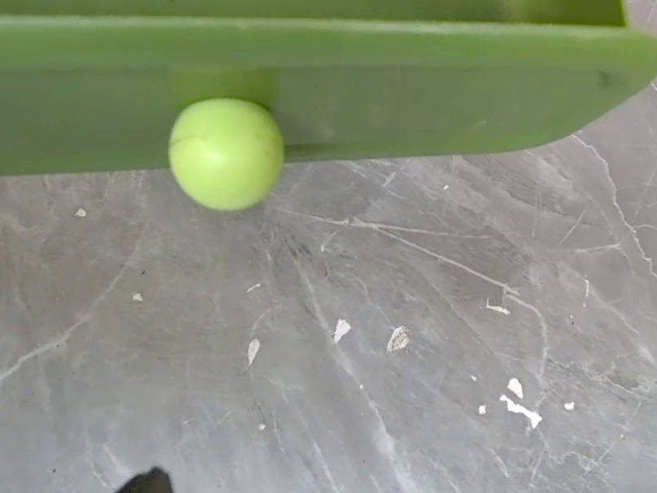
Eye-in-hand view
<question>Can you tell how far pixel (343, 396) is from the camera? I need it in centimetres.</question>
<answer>Approximately 27.9 cm.</answer>
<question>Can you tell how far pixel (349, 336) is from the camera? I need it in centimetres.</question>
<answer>28.6 cm or so.</answer>
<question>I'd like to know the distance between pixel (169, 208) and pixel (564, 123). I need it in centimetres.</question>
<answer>Best guess: 21.7 cm.</answer>
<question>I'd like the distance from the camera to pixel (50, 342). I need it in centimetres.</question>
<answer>The depth is 28.0 cm.</answer>
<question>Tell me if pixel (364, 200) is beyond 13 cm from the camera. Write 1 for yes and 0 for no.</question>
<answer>1</answer>
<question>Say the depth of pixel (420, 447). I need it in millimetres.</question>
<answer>Approximately 274 mm.</answer>
